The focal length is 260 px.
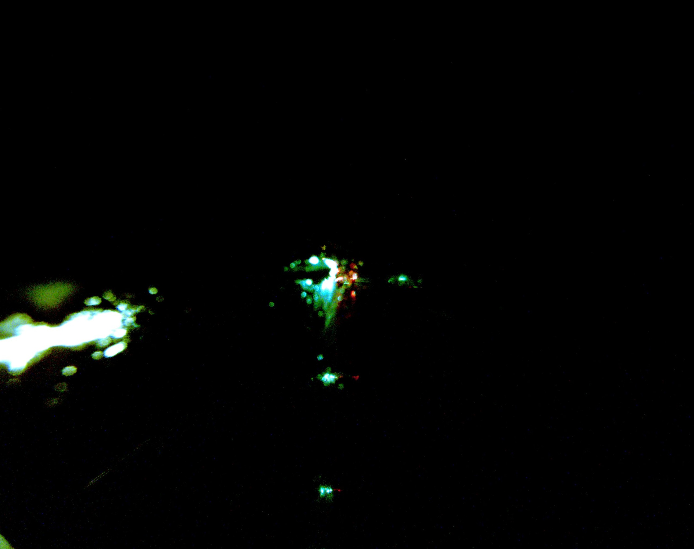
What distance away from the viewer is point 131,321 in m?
3.38

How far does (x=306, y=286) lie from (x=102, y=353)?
50166 mm

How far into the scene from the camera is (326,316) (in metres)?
9.67

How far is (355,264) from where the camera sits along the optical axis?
175ft

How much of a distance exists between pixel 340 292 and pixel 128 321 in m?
21.2

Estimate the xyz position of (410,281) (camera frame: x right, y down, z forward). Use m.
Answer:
(5.85, 0.79, 25.82)

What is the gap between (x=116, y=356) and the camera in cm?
302

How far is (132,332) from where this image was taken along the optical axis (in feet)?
10.6

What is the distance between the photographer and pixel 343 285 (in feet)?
80.2

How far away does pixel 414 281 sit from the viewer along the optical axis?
2593 centimetres

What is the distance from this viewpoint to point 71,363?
2970mm

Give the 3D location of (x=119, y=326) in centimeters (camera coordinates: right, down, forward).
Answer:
(-297, 67, 332)

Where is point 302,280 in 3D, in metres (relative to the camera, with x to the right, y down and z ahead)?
(-9.90, 1.53, 52.54)

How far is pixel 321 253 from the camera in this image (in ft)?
174
